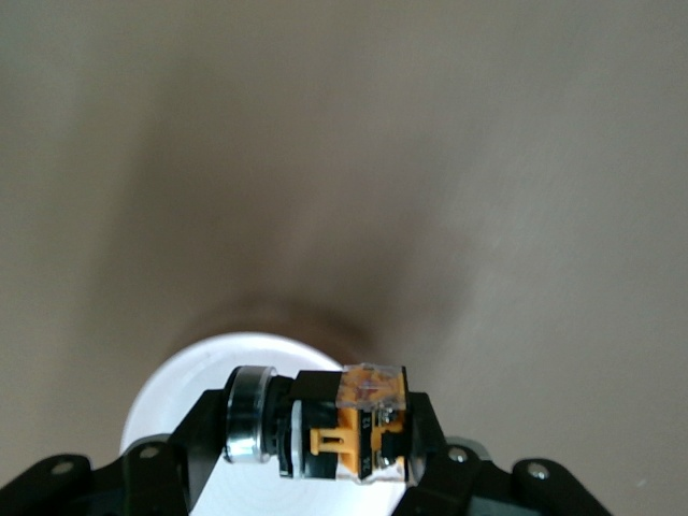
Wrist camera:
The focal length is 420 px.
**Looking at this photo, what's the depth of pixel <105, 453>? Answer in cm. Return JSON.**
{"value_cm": 29.8}

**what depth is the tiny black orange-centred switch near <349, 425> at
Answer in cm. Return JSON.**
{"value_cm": 13.7}

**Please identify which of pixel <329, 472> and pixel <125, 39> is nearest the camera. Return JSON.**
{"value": "pixel <329, 472>"}

